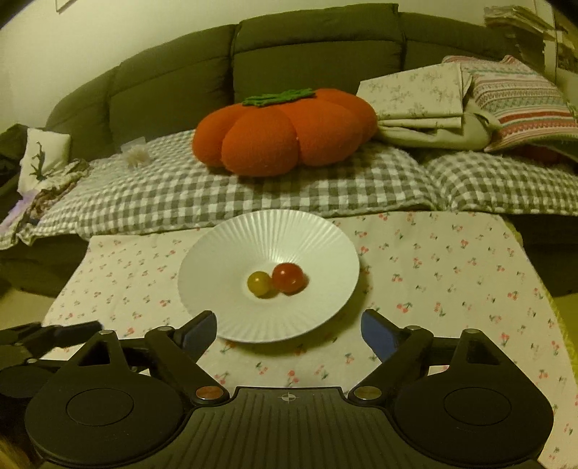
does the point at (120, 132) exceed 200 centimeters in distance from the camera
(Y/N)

N

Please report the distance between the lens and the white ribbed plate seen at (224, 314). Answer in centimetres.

approximately 27.7 centimeters

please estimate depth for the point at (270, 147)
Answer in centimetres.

approximately 38.3 centimeters

